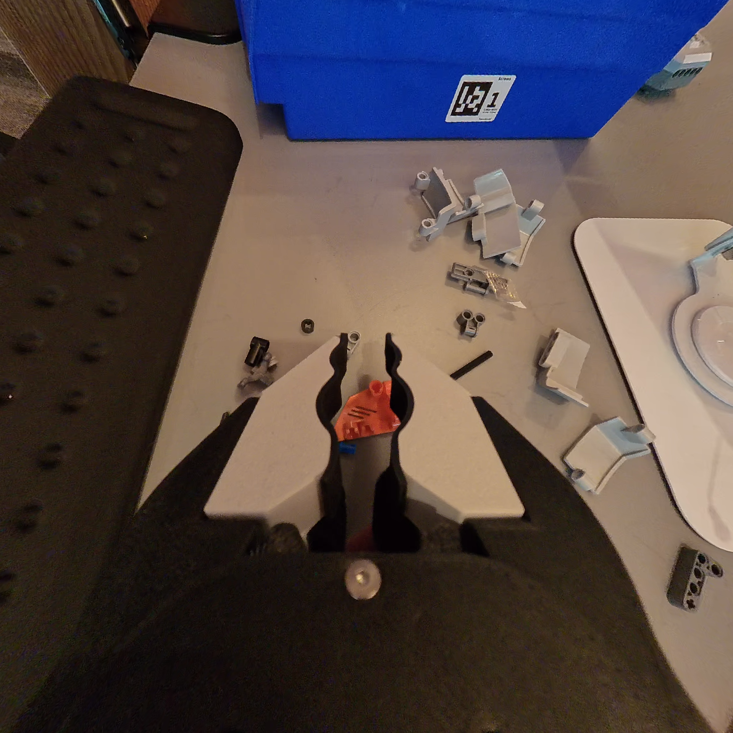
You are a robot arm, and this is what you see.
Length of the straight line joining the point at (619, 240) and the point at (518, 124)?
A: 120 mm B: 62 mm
A
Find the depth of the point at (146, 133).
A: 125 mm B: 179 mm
B
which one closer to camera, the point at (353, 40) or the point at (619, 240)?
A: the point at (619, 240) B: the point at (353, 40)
B
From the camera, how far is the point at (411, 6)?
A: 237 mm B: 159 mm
B
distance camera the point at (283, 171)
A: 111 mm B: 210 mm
B
